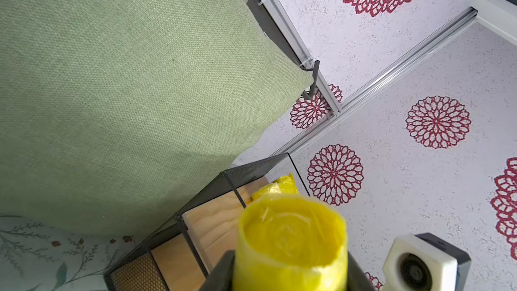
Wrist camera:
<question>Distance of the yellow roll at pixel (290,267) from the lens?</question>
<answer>Seen from the camera, the yellow roll at pixel (290,267) lies at a depth of 6.2 cm.</answer>
